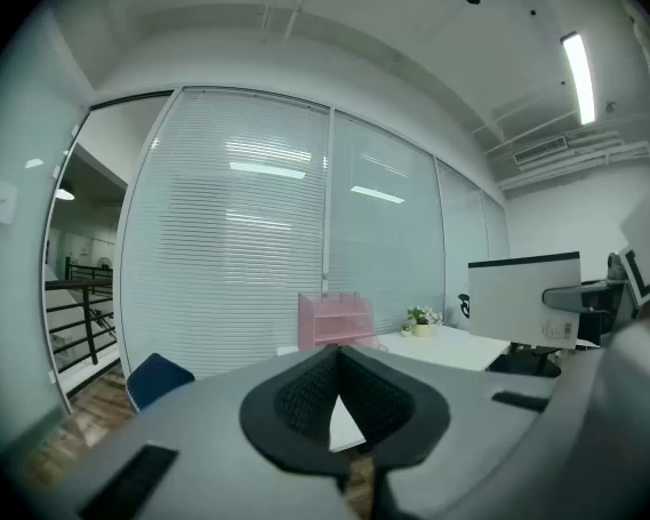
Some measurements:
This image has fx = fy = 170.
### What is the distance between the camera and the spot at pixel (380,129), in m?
1.226 m

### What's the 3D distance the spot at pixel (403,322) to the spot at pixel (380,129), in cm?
157.2 cm

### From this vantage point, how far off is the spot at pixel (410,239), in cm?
117.9 cm

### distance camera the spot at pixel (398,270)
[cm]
111.0 cm

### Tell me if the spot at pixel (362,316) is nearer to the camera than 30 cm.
no

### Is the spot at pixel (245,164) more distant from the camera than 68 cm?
yes

